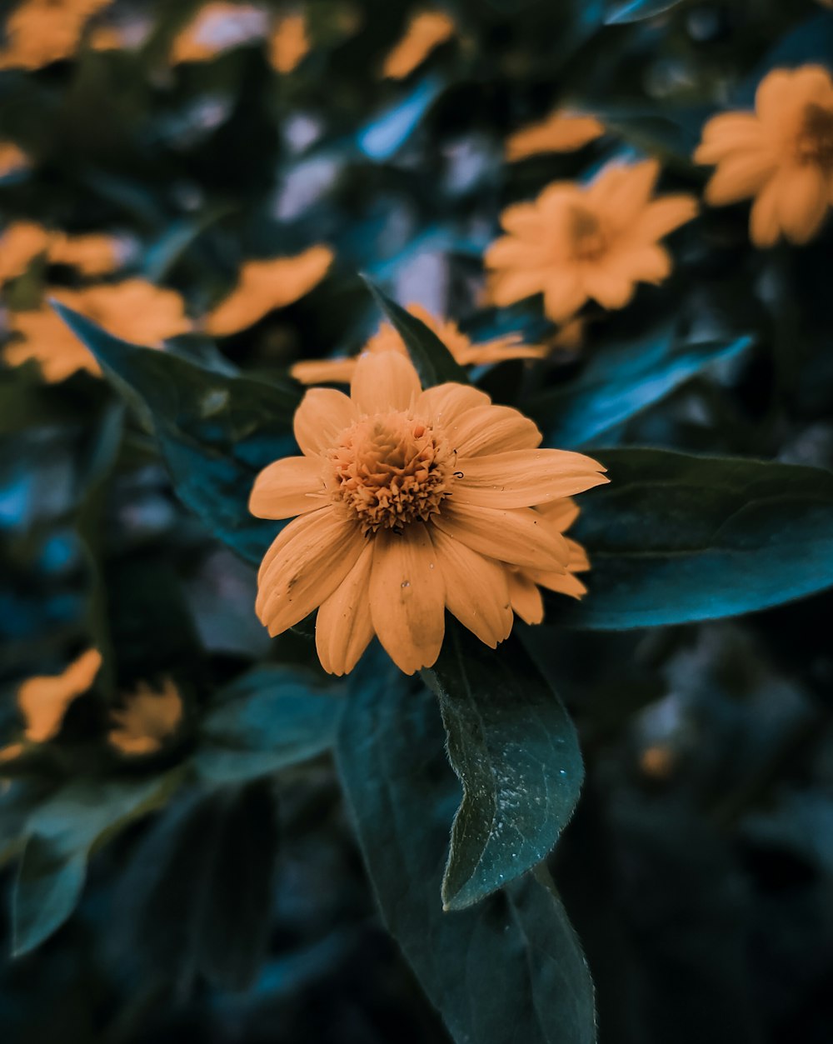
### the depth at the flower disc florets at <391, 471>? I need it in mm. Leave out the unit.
120

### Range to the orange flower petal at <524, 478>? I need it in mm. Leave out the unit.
119

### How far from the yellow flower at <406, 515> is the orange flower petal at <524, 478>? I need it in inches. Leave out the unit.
0.4

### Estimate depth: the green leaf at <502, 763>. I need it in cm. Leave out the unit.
11.4

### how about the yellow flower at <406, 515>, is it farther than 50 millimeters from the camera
Yep.

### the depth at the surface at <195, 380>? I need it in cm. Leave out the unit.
13.9

